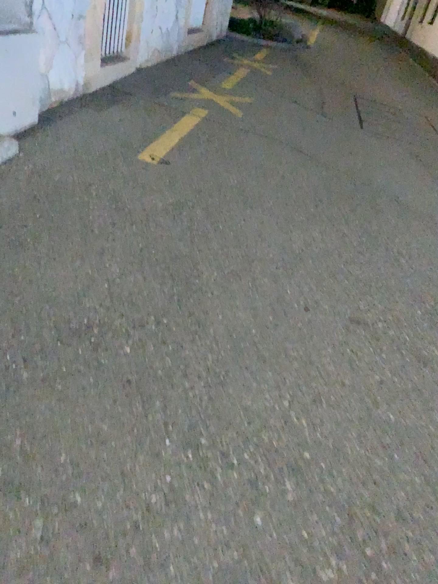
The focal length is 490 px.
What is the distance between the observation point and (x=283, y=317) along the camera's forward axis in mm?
2260

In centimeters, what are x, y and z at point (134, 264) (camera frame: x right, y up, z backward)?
(-40, 10, -233)

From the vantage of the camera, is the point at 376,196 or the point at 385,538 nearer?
the point at 385,538

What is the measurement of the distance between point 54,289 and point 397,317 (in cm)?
168

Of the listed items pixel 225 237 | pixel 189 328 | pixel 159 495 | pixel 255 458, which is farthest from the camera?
pixel 225 237

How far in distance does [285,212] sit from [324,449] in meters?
1.92

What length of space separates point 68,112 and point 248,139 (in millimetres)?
1559

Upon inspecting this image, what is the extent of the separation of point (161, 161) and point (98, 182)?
2.18ft

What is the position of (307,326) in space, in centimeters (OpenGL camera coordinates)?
(42, -19, -225)

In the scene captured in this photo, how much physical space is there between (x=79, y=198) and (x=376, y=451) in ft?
6.59

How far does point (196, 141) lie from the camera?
4012mm

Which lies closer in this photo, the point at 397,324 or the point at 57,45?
the point at 397,324

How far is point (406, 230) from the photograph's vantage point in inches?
138

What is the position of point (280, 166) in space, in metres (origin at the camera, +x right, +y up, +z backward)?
(0.51, 0.98, -4.01)

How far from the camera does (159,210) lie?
287cm

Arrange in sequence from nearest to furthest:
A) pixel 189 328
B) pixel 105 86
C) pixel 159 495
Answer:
pixel 159 495, pixel 189 328, pixel 105 86

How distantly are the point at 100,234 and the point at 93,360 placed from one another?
90cm

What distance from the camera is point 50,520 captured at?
4.16ft

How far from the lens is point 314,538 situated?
4.58 feet

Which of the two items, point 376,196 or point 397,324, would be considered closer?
point 397,324

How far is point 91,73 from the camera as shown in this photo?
4.43 m

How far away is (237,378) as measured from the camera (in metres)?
1.88

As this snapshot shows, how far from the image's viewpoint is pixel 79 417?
5.10ft
